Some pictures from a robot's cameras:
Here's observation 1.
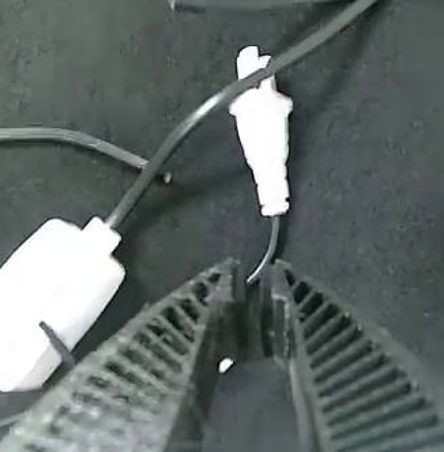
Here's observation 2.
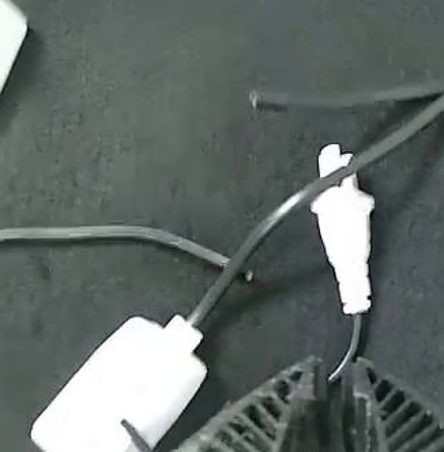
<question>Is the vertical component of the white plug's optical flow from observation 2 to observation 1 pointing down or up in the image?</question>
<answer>up</answer>
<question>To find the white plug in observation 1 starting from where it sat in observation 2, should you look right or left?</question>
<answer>left</answer>
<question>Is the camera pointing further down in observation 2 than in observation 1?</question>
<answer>no</answer>
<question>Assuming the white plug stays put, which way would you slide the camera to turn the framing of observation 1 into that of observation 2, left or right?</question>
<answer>left</answer>
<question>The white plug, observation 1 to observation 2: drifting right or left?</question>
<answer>right</answer>
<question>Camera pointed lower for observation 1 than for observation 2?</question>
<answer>yes</answer>
